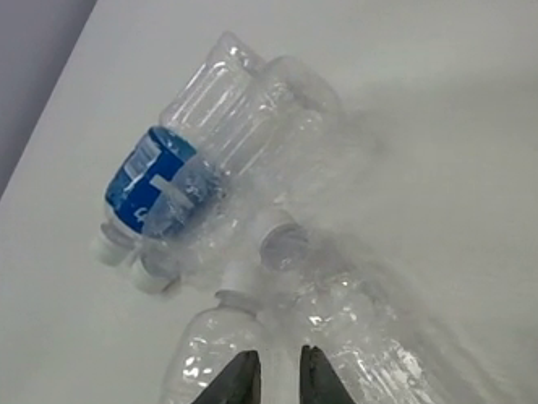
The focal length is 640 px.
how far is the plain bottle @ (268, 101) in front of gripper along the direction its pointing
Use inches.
10.1 in
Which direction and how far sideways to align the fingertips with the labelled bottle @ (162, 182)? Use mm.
99 mm to the left
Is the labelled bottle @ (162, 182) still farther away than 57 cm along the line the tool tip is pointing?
no
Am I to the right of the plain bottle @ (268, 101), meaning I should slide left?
yes
